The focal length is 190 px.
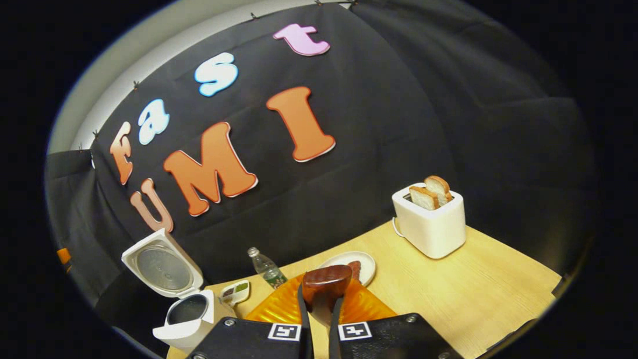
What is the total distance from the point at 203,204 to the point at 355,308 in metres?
0.75

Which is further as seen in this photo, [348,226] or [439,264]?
[348,226]

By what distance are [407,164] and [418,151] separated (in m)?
0.08

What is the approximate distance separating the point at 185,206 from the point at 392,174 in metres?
0.86

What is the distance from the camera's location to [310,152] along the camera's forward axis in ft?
2.15

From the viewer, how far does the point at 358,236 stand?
723mm

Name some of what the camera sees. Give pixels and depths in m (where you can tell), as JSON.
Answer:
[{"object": "wooden spoon", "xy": [324, 285], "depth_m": 0.084}, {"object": "counter", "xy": [467, 291]}, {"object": "toaster", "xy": [431, 221], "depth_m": 0.339}]

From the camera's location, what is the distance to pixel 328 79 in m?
0.61

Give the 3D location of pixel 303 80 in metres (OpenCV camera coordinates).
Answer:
(-0.058, -0.418, 0.608)

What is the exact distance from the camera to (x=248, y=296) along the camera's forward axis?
0.53 metres

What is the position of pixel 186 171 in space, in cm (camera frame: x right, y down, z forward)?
(-52.7, -4.7, 61.4)

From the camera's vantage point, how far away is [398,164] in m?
0.68

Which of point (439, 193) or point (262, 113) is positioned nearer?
point (439, 193)

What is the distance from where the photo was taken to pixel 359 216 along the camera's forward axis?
0.71 metres

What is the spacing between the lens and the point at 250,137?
2.055ft

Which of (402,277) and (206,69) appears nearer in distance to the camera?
(402,277)

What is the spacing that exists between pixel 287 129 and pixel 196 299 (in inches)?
28.06

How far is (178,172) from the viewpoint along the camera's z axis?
0.61m
